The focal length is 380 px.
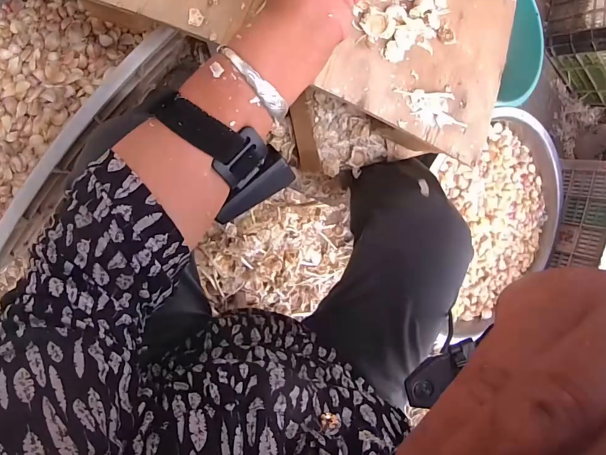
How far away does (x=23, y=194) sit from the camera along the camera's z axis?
0.34m

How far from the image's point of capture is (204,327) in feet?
1.15

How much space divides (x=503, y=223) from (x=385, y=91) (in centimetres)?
64.2

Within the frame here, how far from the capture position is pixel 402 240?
0.40 metres

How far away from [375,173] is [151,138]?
0.36 m

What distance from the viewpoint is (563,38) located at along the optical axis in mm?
874

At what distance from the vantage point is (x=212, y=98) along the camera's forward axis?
0.701 feet

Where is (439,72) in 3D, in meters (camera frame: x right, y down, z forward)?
(0.150, -0.166, 0.371)

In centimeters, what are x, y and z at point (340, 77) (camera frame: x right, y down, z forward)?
(3.6, -14.1, 33.7)

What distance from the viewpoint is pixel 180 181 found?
219 millimetres

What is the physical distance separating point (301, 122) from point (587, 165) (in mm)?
1025

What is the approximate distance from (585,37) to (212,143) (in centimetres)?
119.1

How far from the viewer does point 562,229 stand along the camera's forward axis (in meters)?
0.96

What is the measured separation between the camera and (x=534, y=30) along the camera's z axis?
72.6 centimetres

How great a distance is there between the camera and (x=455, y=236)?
0.38 m

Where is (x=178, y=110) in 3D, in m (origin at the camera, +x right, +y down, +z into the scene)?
(-0.076, -0.070, 0.217)
